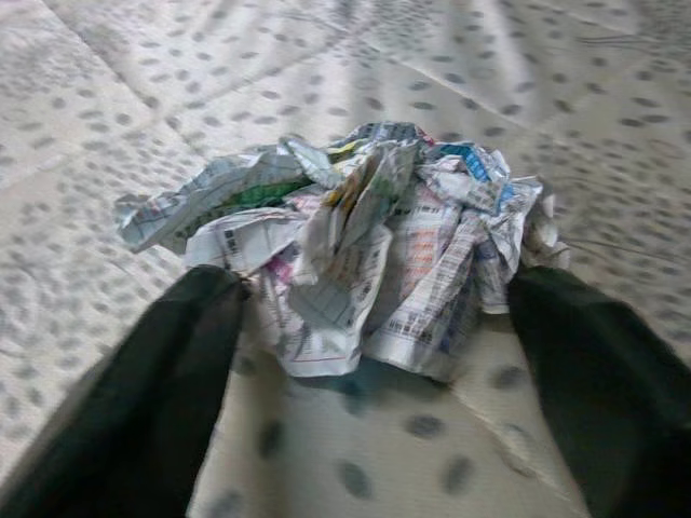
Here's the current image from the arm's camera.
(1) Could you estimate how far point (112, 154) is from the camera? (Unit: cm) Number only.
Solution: 16.0
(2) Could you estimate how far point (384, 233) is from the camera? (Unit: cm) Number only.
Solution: 9.7
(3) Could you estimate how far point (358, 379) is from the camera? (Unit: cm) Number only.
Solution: 10.5
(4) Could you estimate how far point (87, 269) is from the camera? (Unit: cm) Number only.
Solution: 12.9
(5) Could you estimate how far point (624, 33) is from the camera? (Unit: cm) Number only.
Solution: 20.4
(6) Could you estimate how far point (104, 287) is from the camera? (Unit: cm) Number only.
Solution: 12.5
